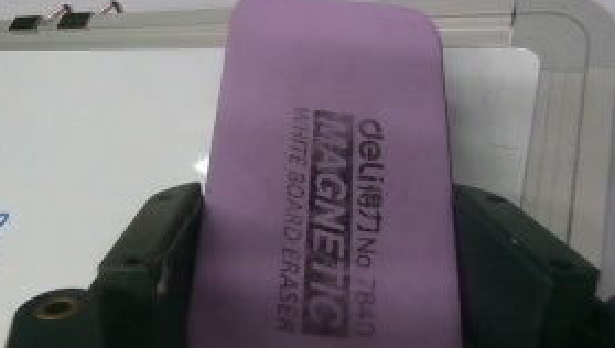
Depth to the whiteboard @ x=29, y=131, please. 19.1cm
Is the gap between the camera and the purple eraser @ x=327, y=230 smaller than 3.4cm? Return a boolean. false
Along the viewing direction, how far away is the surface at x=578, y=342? 6.7cm
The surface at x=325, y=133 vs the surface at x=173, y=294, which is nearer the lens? the surface at x=173, y=294
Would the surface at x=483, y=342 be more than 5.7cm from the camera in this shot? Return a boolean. true
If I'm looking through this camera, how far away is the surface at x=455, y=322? 7.8cm
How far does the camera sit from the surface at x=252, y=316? 7.7cm
